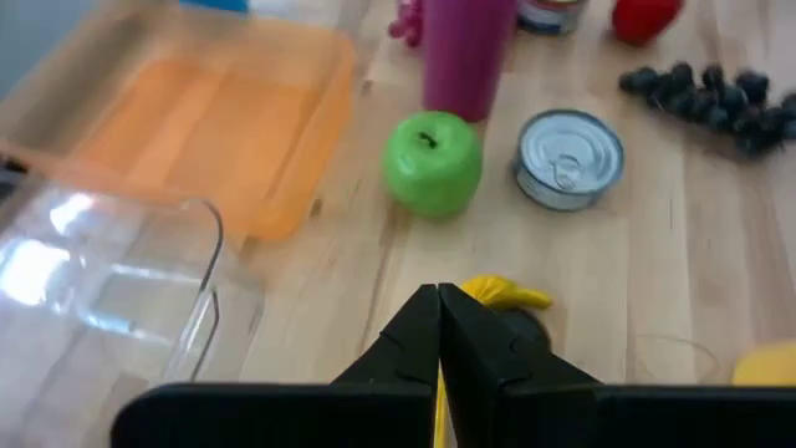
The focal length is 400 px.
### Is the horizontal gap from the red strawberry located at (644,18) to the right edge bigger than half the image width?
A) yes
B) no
B

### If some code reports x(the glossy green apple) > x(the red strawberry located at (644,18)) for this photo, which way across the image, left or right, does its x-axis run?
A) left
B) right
A

